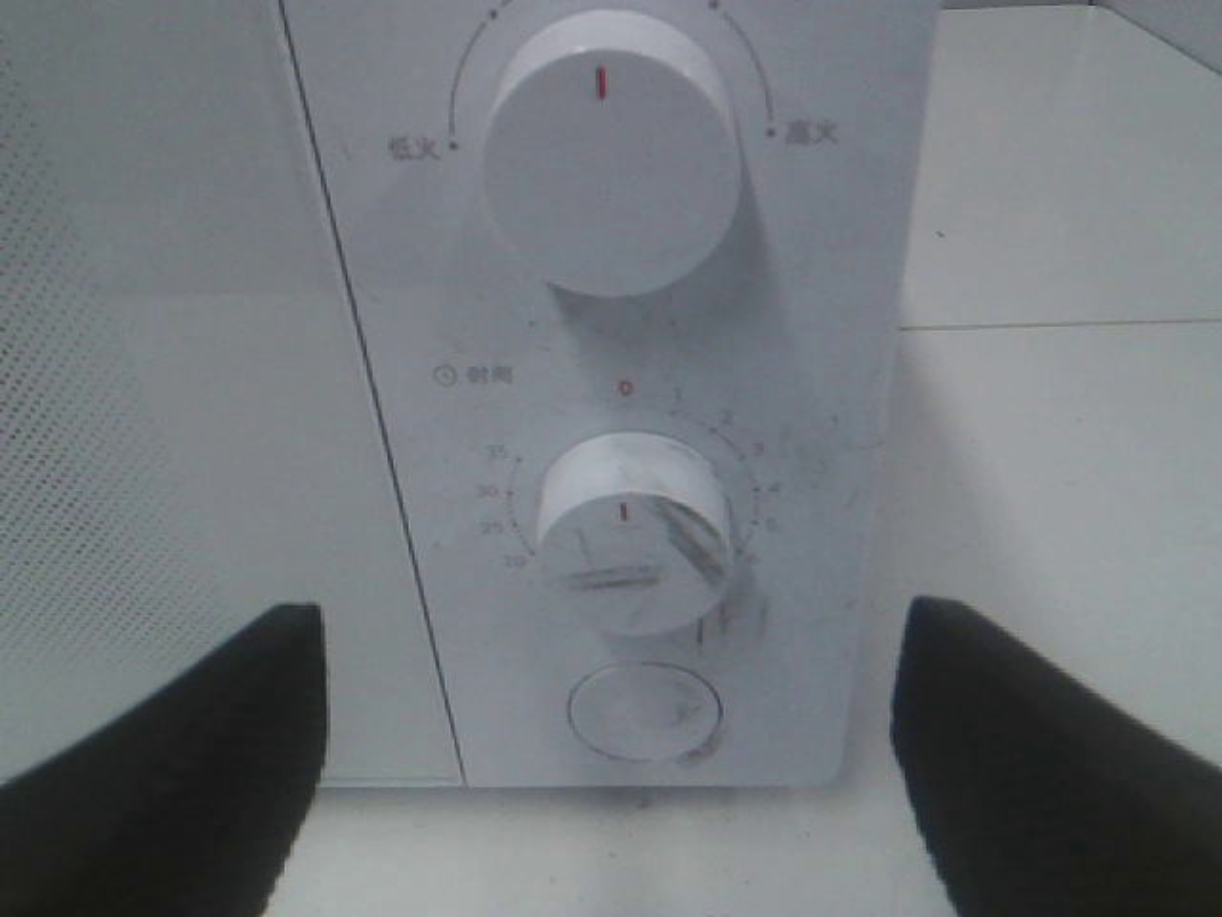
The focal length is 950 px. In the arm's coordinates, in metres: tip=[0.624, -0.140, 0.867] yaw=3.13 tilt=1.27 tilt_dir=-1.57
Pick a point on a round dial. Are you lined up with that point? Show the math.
Round dial: pixel (613, 167)
Spot straight below the gripper: below the picture
Offset right in the picture ≈ 0.001 m
Offset up in the picture ≈ 0.048 m
Picture right, in the arm's axes = (cos(yaw), sin(yaw)) = (cos(3.13), sin(3.13)) = (-1.000, 0.012)
Picture up, in the arm's axes = (-sin(yaw), cos(yaw)) = (-0.012, -1.000)
Move = offset right * picture right + offset up * picture up = 0.001 * (-1.000, 0.012) + 0.048 * (-0.012, -1.000) = (-0.002, -0.048) m
Target = tip + move = (0.624, -0.140) + (-0.002, -0.048) = (0.622, -0.188) m
Length of the move = sqrt((-0.002)^2 + (-0.048)^2) = 0.048 m
Lined up (within 0.02 m)? 0.048 >= 0.02, so no
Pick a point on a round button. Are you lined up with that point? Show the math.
Round button: pixel (638, 711)
Spot straight below the gripper: below the picture
Offset right in the picture ≈ 0.007 m
Offset up in the picture ≈ 0.057 m
Picture right, in the arm's axes = (cos(yaw), sin(yaw)) = (cos(3.13), sin(3.13)) = (-1.000, 0.012)
Picture up, in the arm's axes = (-sin(yaw), cos(yaw)) = (-0.012, -1.000)
Move = offset right * picture right + offset up * picture up = 0.007 * (-1.000, 0.012) + 0.057 * (-0.012, -1.000) = (-0.008, -0.057) m
Target = tip + move = (0.624, -0.140) + (-0.008, -0.057) = (0.616, -0.197) m
Length of the move = sqrt((-0.008)^2 + (-0.057)^2) = 0.058 m
Lined up (within 0.02 m)? 0.058 >= 0.02, so no
